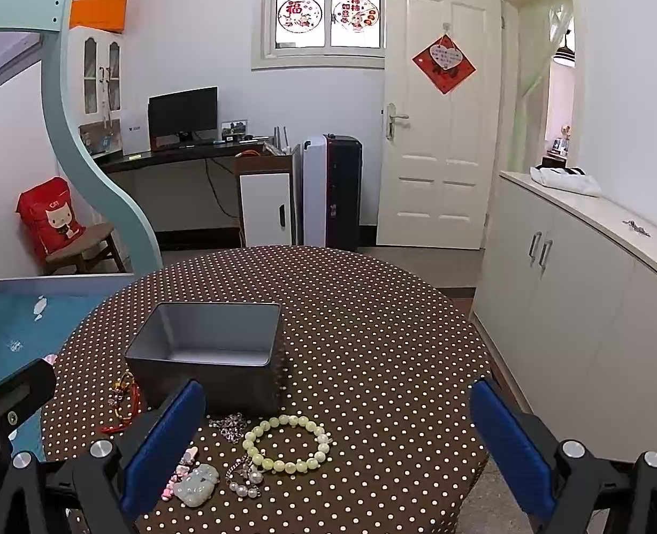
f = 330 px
Distance of the empty grey metal box at [208, 353] from the lens?
=> around 0.35 meters
Give me the range from the camera to the pale jade pendant at [198, 484].
=> around 0.20 meters
Is the point at [232, 182] more in the foreground than the point at [234, 93]? True or false?
=> false
So how far away from us is the point at [421, 133] in this picture?
=> around 2.02 meters
